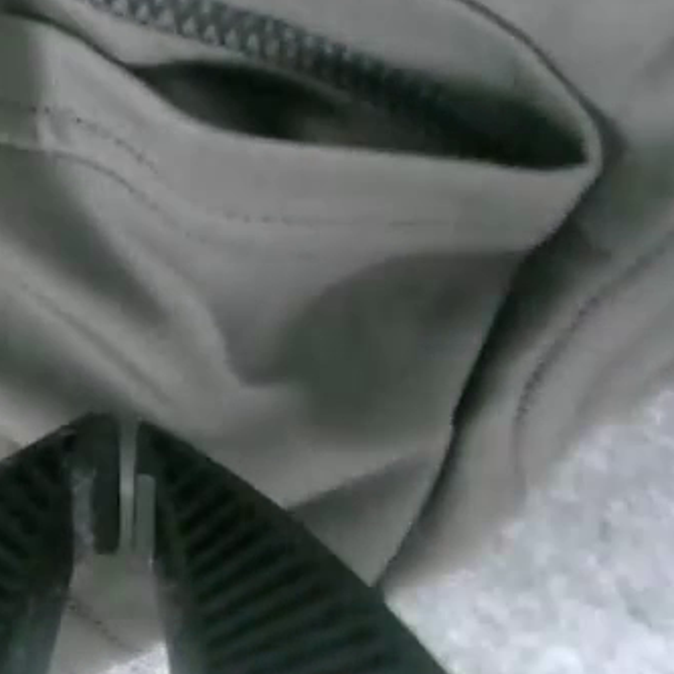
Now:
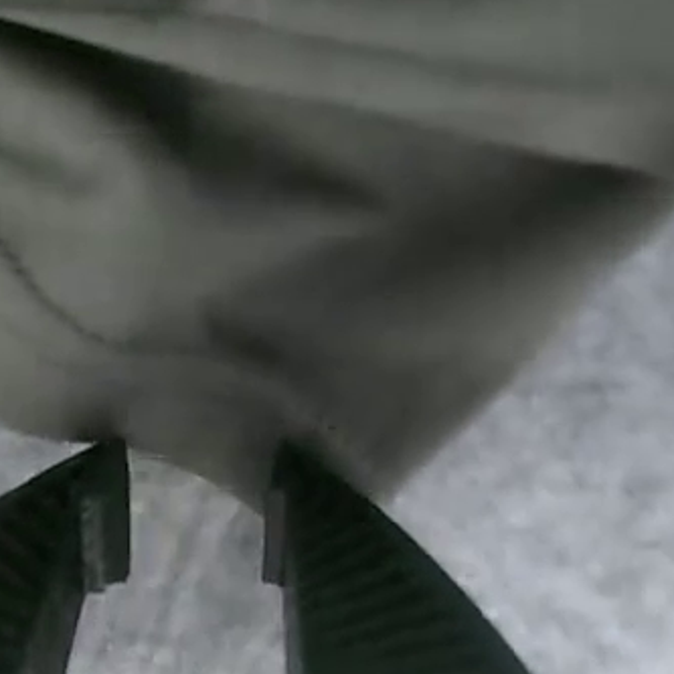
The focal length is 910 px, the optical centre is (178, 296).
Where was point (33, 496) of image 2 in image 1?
on the gripper
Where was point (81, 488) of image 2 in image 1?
on the gripper
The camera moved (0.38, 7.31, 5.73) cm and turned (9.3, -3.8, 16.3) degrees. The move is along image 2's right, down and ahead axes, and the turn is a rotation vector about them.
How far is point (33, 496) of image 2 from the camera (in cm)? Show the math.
Match in image 1: it moves with the camera, so can't triangulate
Depth by eye ≈ 11.2 cm
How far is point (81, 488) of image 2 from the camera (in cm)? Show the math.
Match in image 1: it moves with the camera, so can't triangulate
Depth by eye ≈ 11.5 cm
